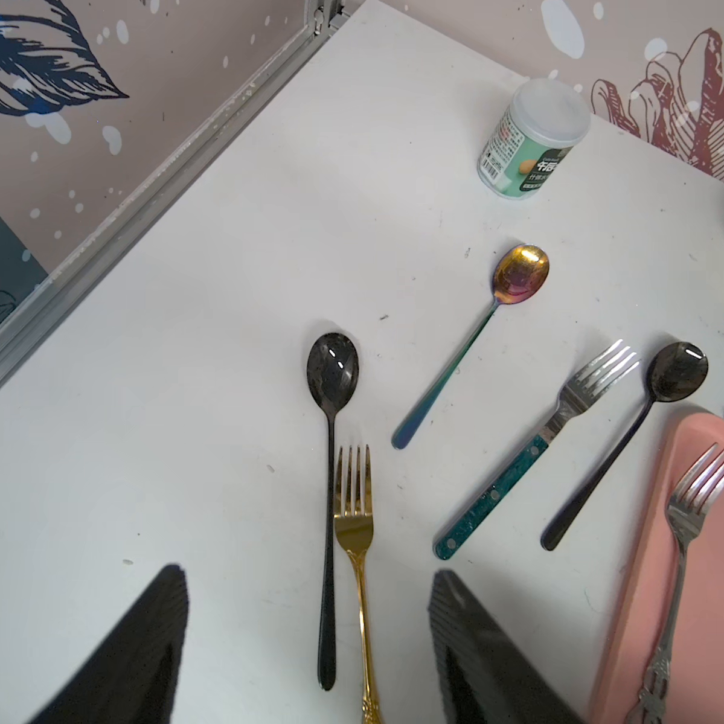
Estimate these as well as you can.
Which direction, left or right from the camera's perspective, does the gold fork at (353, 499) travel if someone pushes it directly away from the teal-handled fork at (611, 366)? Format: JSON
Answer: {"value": "left"}
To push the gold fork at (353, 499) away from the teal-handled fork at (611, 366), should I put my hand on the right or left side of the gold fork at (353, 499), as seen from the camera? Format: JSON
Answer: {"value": "right"}
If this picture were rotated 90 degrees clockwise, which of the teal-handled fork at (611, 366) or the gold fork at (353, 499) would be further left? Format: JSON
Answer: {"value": "the gold fork"}
